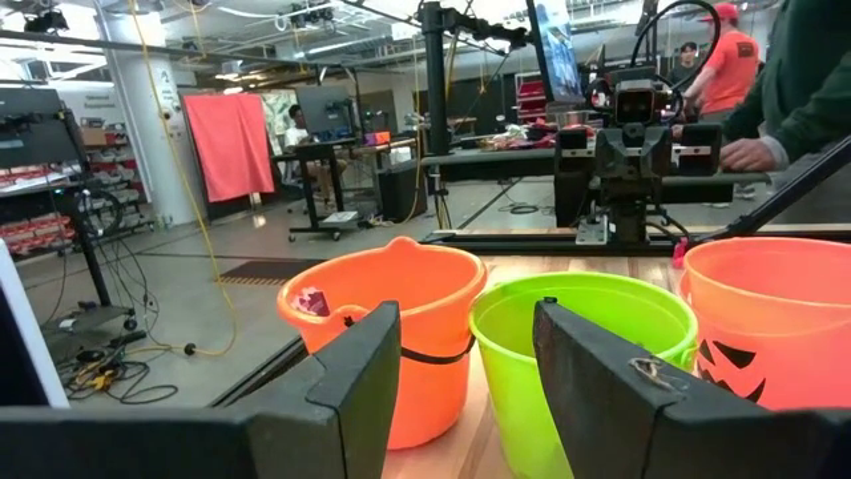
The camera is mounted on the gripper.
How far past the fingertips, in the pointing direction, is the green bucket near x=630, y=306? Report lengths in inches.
Roughly 8.0 in.
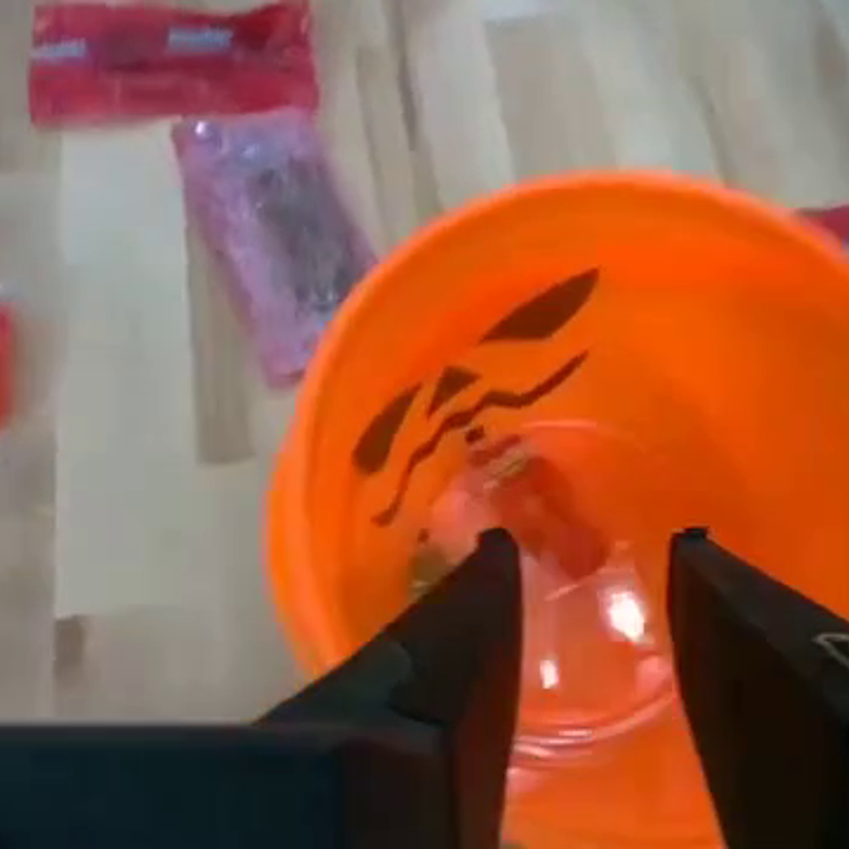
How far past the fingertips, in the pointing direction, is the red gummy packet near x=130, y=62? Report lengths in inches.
Roughly 9.8 in.
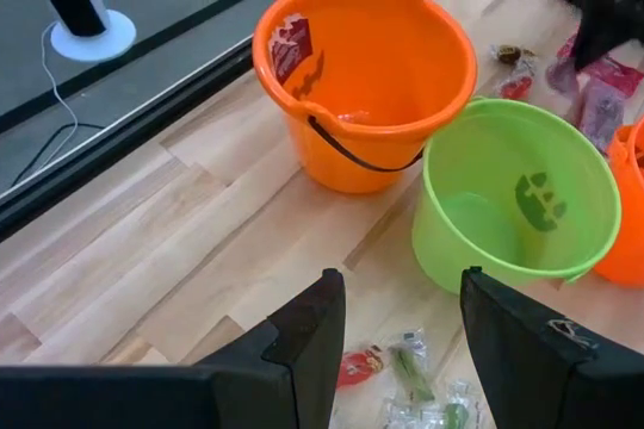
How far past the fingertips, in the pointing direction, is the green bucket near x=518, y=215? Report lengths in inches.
Roughly 10.2 in.
